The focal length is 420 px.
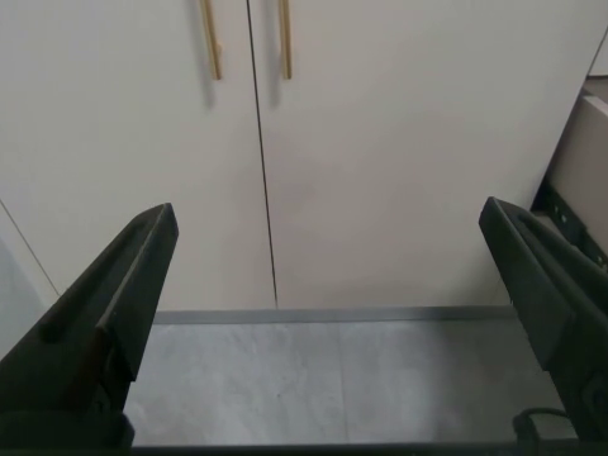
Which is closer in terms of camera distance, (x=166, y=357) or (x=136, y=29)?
(x=136, y=29)

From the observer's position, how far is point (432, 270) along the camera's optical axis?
70.1 centimetres

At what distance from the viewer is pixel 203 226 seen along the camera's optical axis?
2.051 feet

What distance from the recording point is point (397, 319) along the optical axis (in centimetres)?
85.7

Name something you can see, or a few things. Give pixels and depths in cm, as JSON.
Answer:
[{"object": "cabinet doors", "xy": [403, 152], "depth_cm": 55.2}]

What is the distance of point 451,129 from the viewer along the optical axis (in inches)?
21.01

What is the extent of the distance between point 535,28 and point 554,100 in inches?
3.92

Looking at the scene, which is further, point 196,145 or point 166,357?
point 166,357

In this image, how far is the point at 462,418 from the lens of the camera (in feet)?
2.363

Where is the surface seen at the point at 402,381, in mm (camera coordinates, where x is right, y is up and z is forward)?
(183, -287, 768)

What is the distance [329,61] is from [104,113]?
0.925 feet

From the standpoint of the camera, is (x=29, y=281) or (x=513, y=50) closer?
(x=513, y=50)

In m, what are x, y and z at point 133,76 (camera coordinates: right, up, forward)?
(-0.199, 0.177, 0.479)

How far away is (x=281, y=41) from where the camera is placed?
455mm

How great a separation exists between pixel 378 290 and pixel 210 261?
294 mm

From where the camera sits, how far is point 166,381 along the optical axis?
0.771 m

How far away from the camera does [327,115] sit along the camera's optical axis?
51.6 cm

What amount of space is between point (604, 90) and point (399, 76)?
10.50 inches
